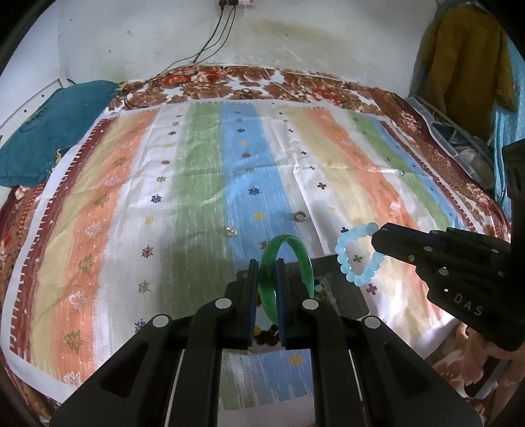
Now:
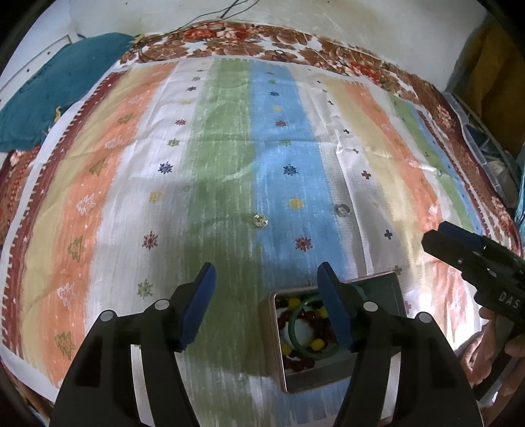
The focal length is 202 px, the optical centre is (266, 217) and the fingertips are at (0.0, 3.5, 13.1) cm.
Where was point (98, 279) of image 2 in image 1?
[105, 284]
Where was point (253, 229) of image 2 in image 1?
[226, 238]
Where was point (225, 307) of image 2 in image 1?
[206, 297]
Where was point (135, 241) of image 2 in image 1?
[135, 253]
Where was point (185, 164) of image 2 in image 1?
[171, 195]
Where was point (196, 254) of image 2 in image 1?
[182, 259]
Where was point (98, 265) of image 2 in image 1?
[106, 274]
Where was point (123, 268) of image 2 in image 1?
[126, 275]
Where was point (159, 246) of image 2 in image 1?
[154, 255]
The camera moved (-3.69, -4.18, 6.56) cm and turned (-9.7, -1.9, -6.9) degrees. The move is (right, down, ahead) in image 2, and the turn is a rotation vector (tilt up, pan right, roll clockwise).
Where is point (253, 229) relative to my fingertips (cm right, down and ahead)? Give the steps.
In image 1: (226, 238)
Lens distortion: small
Without the rotation = (226, 238) rotated by (9.7, 1.9, 6.9) degrees = (233, 199)
Disparity in y = 199 − 229 = -30 px
Pixels from centre = 199 − 217 = -18 px
Depth = (focal length × move down − pixels from centre × move ahead) ÷ disparity = (202 × (-4.18) − (-18) × 6.56) ÷ (-30) = (-844.36 − (-118.08)) ÷ (-30) = -726.28 ÷ (-30) = 24.2 cm
Right of the camera = (x − centre x) × depth ÷ focal length = (253 − 266) × 24.2 ÷ 202 = -1.6 cm
Down from the camera = (y − centre y) × depth ÷ focal length = (229 − 217) × 24.2 ÷ 202 = 1.4 cm
Offset = (right, down, depth) − fingertips = (-1.6, 1.4, 24.2) − (0.0, 3.5, 13.1) = (-1.6, -2.1, 11.1) cm
Between the fingers? no
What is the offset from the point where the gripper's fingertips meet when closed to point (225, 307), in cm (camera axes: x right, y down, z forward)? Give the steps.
In image 1: (206, 297)
Lens distortion: small
Without the rotation = (206, 297) rotated by (9.7, 1.9, 6.9) degrees = (209, 252)
Disparity in y = 252 − 307 = -55 px
Pixels from centre = 252 − 217 = 35 px
Depth = (focal length × move down − pixels from centre × move ahead) ÷ disparity = (202 × (-4.18) − 35 × 6.56) ÷ (-55) = (-844.36 − 229.6) ÷ (-55) = -1073.96 ÷ (-55) = 19.5 cm
Right of the camera ≈ -4.3 cm
Down from the camera ≈ 9.6 cm
Offset = (right, down, depth) − fingertips = (-4.3, 9.6, 19.5) − (0.0, 3.5, 13.1) = (-4.3, 6.1, 6.4) cm
Between the fingers? no
